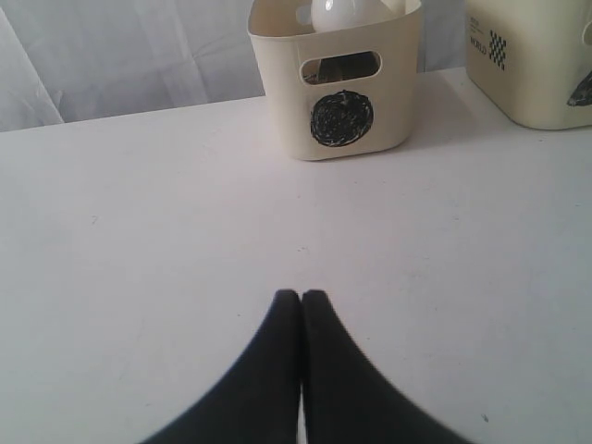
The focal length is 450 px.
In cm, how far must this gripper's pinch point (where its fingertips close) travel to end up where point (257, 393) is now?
4.9

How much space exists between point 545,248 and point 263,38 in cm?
30.1

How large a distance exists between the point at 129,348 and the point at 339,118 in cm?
29.1

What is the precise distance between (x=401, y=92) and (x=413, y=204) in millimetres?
124

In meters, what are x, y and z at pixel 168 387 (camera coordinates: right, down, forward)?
(-0.082, 0.121, 0.298)

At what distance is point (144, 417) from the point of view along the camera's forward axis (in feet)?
0.927

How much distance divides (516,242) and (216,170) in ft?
1.069

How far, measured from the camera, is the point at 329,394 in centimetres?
7.1

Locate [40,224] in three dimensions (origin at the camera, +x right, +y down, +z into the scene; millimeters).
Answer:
(-274, 24, 495)

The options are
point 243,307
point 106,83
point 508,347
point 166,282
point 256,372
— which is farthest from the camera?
point 106,83

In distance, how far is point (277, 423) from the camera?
6.3 cm

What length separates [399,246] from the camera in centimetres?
38.0

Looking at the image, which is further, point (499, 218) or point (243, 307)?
point (499, 218)

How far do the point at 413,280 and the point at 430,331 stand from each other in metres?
0.049

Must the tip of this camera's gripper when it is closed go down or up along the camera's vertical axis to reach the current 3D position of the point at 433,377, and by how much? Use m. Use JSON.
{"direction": "down", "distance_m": 0.075}

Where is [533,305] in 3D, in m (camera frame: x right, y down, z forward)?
(0.161, 0.071, 0.312)

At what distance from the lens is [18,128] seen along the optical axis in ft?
2.677

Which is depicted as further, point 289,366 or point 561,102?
point 561,102

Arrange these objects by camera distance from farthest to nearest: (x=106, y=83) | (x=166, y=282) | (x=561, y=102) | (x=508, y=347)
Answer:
1. (x=106, y=83)
2. (x=561, y=102)
3. (x=166, y=282)
4. (x=508, y=347)

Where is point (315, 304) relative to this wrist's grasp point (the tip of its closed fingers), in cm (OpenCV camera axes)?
(0.3, -0.8, -1.3)

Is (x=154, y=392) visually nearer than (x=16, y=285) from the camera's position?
Yes

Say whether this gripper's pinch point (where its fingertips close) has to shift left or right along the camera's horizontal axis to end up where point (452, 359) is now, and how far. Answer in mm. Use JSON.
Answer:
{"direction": "right", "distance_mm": 96}

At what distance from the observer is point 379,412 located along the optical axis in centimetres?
6.6

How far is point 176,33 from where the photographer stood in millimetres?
722

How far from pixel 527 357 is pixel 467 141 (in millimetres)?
282

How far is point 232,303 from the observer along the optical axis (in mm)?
353

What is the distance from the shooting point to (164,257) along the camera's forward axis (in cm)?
41.4
